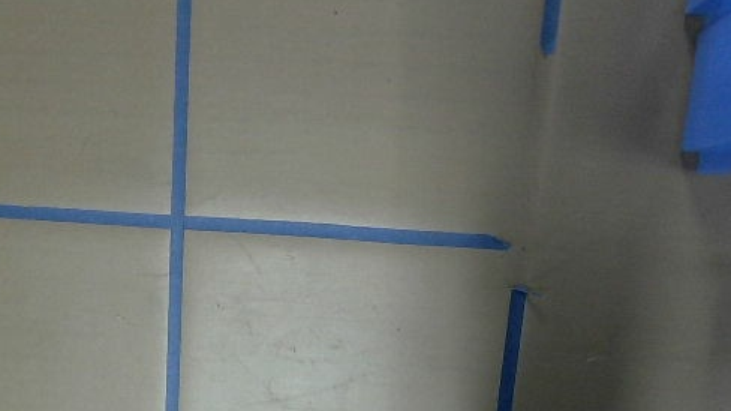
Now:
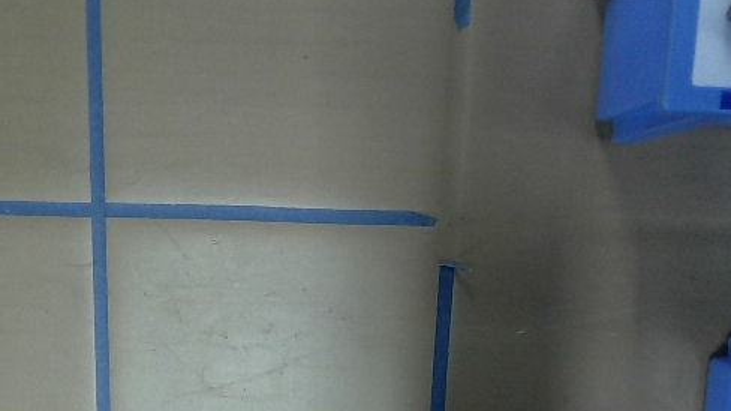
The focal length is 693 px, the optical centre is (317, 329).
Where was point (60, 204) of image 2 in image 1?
[141, 215]
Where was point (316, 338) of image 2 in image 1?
[384, 356]
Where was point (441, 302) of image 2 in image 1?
[511, 326]
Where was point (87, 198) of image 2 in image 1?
[168, 211]
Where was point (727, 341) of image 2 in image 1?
out of view
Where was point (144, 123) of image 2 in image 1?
[226, 139]
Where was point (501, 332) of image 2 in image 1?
[570, 359]
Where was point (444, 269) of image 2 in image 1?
[515, 293]
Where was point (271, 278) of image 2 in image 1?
[342, 295]
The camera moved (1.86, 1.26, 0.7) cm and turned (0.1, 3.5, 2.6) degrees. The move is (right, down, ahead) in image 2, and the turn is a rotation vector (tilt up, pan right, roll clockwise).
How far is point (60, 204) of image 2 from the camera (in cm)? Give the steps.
In image 1: (141, 215)
Lens distortion: small
Without the rotation = (141, 215) rotated by (-0.1, -3.5, -2.6) degrees = (90, 223)
Shift in x = 90 - 60 = 30 px
Pixels from centre = 90 - 317 = -227 px
Depth = (focal length · move right - pixels from centre · move ahead) / shift = (693 · 1.86 - (-227) · 0.7) / 30 = (1288.98 - (-158.9)) / 30 = 1447.88 / 30 = 48.3 cm
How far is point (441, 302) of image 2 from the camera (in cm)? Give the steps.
In image 1: (511, 326)
Lens distortion: small
Without the rotation = (511, 326) rotated by (-0.1, -3.5, -2.6) degrees = (466, 320)
Shift in x = 466 - 441 = 25 px
Pixels from centre = 466 - 317 = 149 px
Depth = (focal length · move right - pixels from centre · move ahead) / shift = (693 · 1.86 - 149 · 0.7) / 25 = (1288.98 - 104.3) / 25 = 1184.68 / 25 = 47.4 cm
